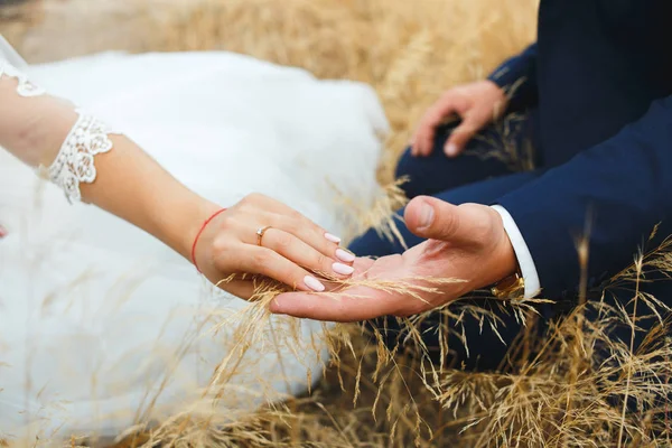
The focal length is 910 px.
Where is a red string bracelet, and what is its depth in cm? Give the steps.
Position in the image: (199, 233)
Edge pixels: (192, 261), (222, 208)
Apparent size = √((222 − 192)² + (261 − 208)²) = 61 px
Real size ≈ 4.8 cm
Distance = focal length × real size / apparent size = 910 × 4.8 / 61 = 71.6 cm
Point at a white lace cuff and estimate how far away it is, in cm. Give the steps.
Position in the image: (80, 156)
Edge pixels: (63, 189), (98, 119)
Apparent size = √((98 − 63)² + (189 − 119)²) = 78 px
Real size ≈ 6.6 cm
Distance = focal length × real size / apparent size = 910 × 6.6 / 78 = 77.0 cm
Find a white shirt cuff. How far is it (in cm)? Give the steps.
Position in the image: (521, 253)
Edge pixels: (500, 205), (537, 295)
Apparent size = √((537 − 500)² + (295 − 205)²) = 97 px
Real size ≈ 7.2 cm
Distance = focal length × real size / apparent size = 910 × 7.2 / 97 = 67.5 cm
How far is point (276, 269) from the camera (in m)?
0.667
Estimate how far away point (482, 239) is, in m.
0.644
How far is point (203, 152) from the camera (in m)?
0.941
